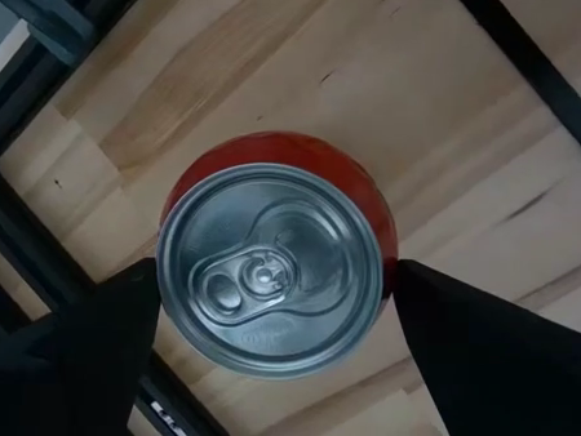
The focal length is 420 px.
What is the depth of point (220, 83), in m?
0.210
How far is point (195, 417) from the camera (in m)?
0.243
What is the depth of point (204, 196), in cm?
9.5
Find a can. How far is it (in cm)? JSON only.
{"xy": [276, 237], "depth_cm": 9.2}
